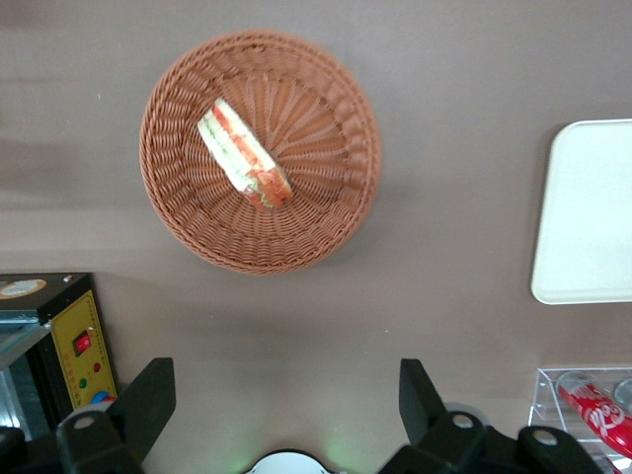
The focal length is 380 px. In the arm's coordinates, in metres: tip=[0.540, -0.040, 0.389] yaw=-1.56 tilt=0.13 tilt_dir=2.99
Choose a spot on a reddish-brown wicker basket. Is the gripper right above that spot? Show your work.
Reddish-brown wicker basket: pixel (326, 206)
Going straight down, the gripper lands at: (313, 200)
Error right in the picture ≈ 0.018 m
Error up in the picture ≈ -0.009 m
Picture right, in the arm's axes = (cos(yaw), sin(yaw)) = (cos(-1.56), sin(-1.56)) = (0.011, -1.000)
Picture up, in the arm's axes = (-sin(yaw), cos(yaw)) = (1.000, 0.011)
Move = error right × picture right + error up × picture up = 0.018 × (0.011, -1.000) + (-0.009) × (1.000, 0.011) = (-0.009, -0.018) m
Goal = tip + move = (0.540, -0.040) + (-0.009, -0.018) = (0.531, -0.058) m
Distance to move = √((-0.009)² + (-0.018)²) = 0.02012 m
Lined up (within 0.02 m)? 0.02012 ≥ 0.02, so no
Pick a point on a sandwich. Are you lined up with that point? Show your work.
Sandwich: pixel (244, 156)
Going straight down, the gripper lands at: (313, 200)
Error right in the picture ≈ -0.071 m
Error up in the picture ≈ 0.066 m
Picture right, in the arm's axes = (cos(yaw), sin(yaw)) = (cos(-1.56), sin(-1.56)) = (0.011, -1.000)
Picture up, in the arm's axes = (-sin(yaw), cos(yaw)) = (1.000, 0.011)
Move = error right × picture right + error up × picture up = -0.071 × (0.011, -1.000) + 0.066 × (1.000, 0.011) = (0.065, 0.072) m
Goal = tip + move = (0.540, -0.040) + (0.065, 0.072) = (0.605, 0.032) m
Distance to move = √(0.065² + 0.072²) = 0.097 m
Lined up (within 0.02 m)? 0.097 ≥ 0.02, so no
